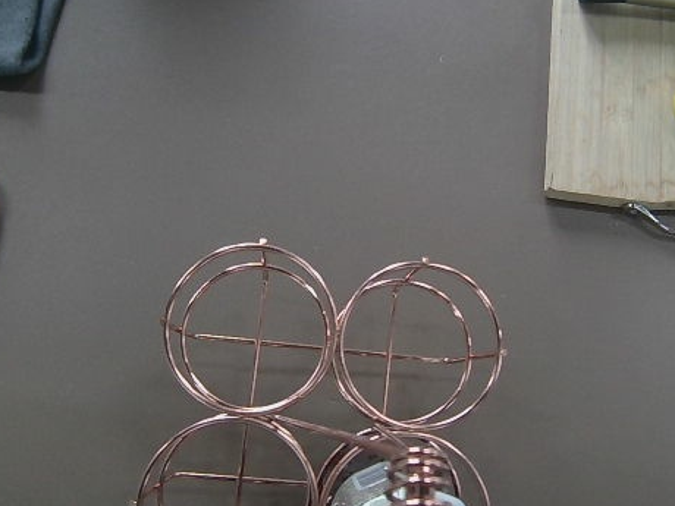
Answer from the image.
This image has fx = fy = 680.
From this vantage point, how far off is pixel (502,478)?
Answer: The camera is separated from pixel (502,478) by 45.4cm.
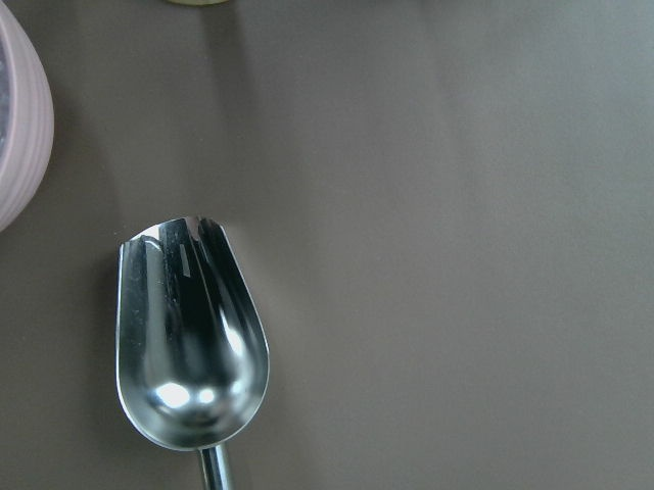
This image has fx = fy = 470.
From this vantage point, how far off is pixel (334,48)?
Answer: The camera is separated from pixel (334,48) by 32.9cm.
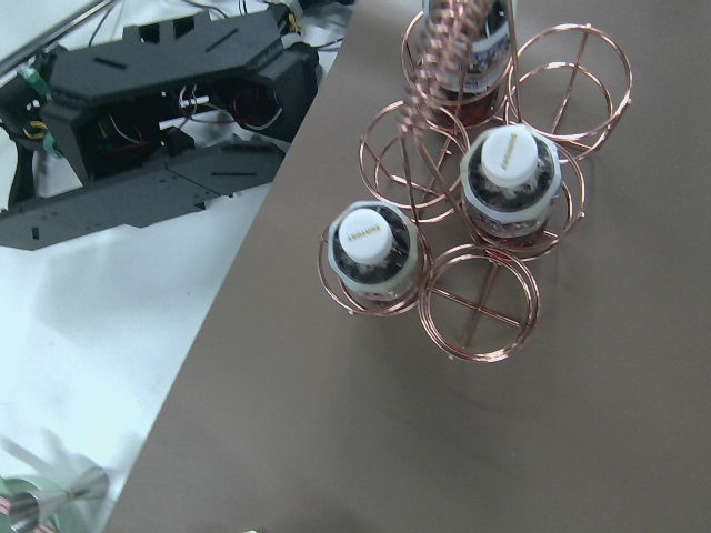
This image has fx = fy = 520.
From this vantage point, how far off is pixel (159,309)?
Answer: The camera is separated from pixel (159,309) by 67.9cm.
